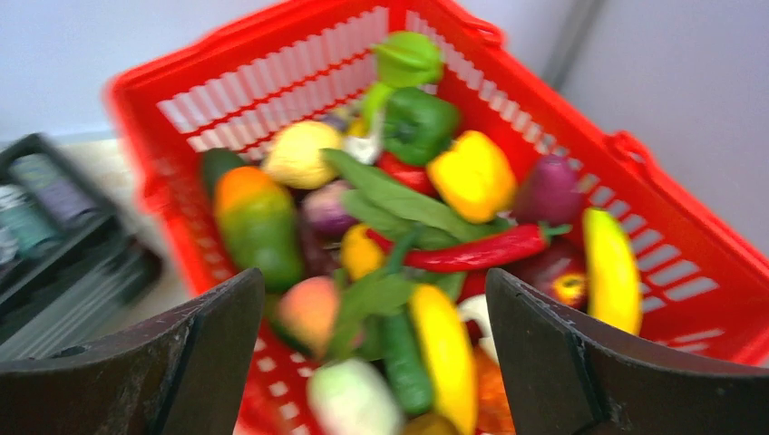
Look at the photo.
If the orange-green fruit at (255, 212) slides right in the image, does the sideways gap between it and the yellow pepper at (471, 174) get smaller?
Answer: yes
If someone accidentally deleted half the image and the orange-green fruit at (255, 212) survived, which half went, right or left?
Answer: right
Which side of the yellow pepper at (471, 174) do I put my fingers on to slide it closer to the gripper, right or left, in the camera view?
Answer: right
